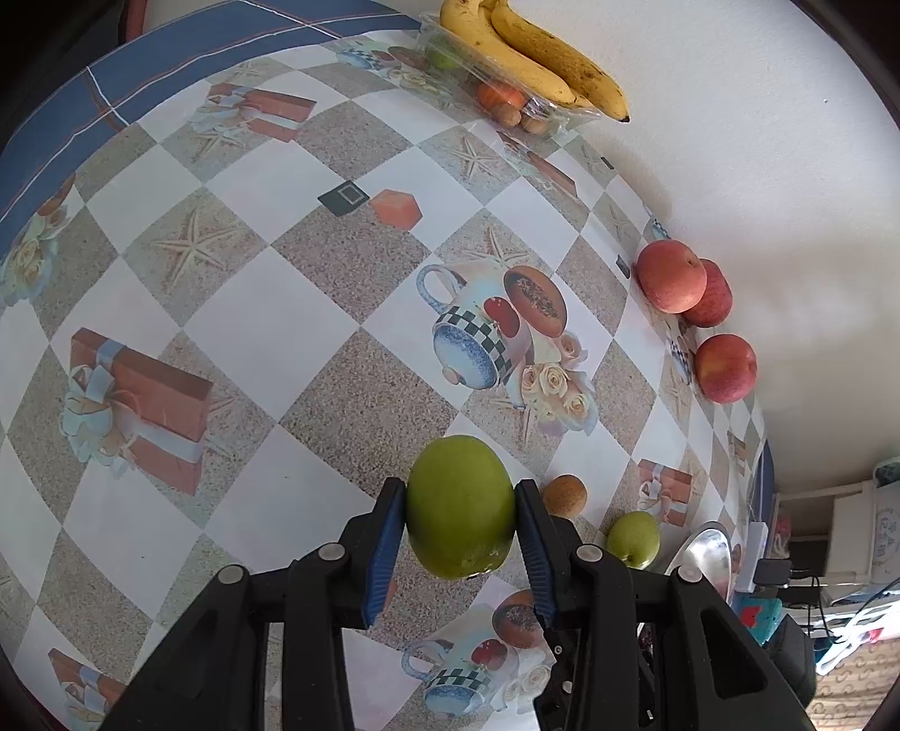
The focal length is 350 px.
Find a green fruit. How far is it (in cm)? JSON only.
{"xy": [460, 509], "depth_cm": 9.8}
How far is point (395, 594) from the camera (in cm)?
14.5
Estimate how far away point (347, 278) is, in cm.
16.2
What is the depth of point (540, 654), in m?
0.18
